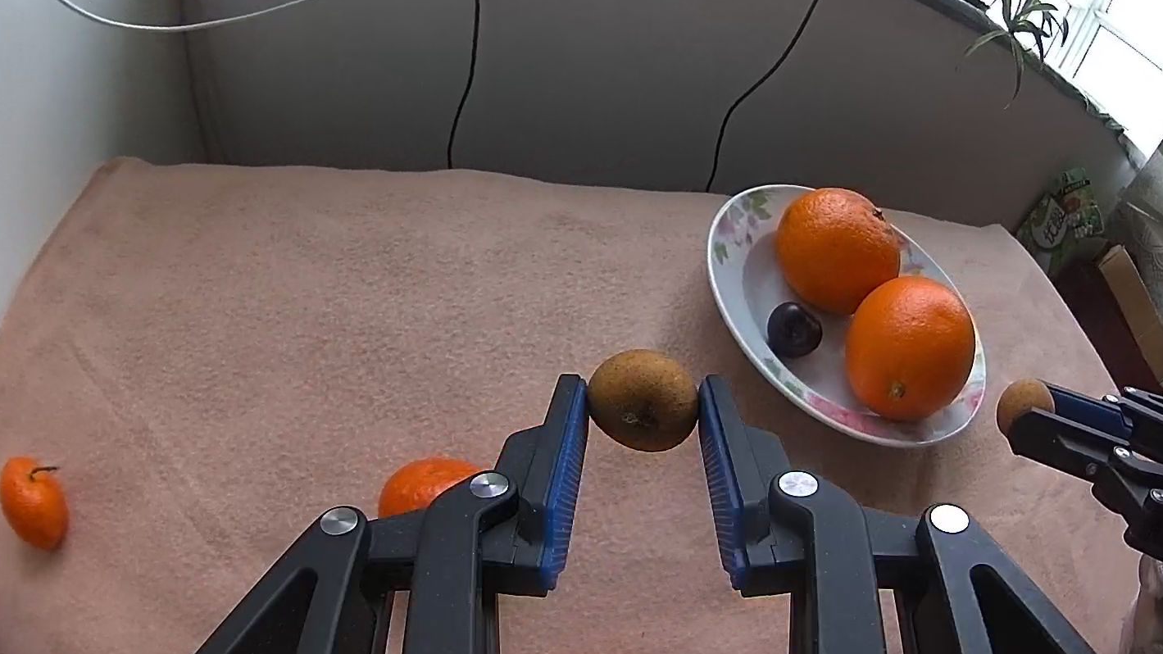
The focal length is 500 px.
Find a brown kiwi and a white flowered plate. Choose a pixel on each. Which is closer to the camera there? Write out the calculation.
Brown kiwi: at (642, 393), depth ≈ 11.0 cm
White flowered plate: at (746, 279), depth ≈ 25.6 cm
Compare the depths: 11.0 < 25.6
Closer: brown kiwi
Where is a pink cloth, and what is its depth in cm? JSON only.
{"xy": [227, 352], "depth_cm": 15.6}
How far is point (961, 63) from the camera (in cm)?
46.3
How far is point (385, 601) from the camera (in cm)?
6.1
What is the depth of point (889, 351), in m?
0.19
